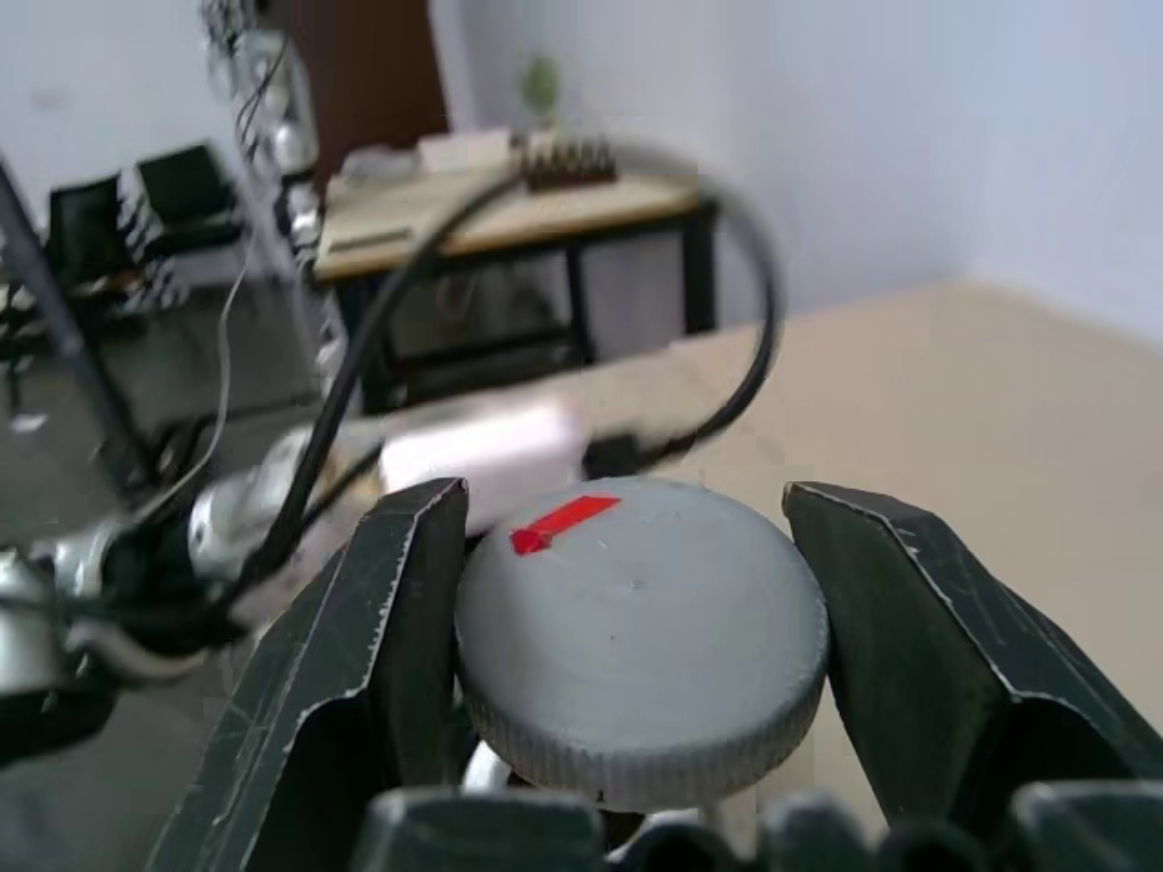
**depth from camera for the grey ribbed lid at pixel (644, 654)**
About 7.9 cm.

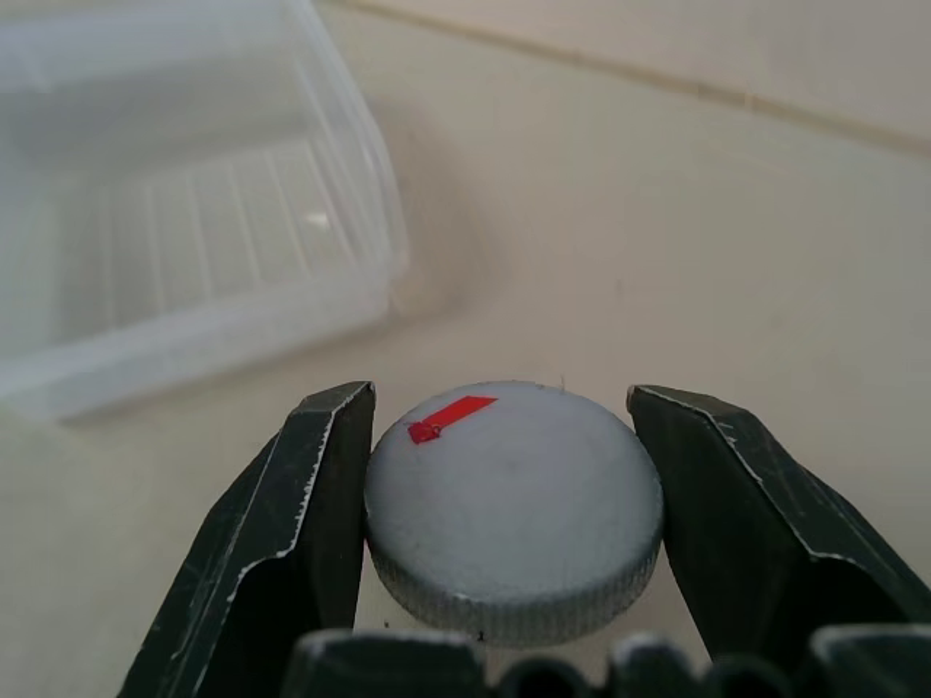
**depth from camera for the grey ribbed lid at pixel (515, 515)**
About 7.8 cm.

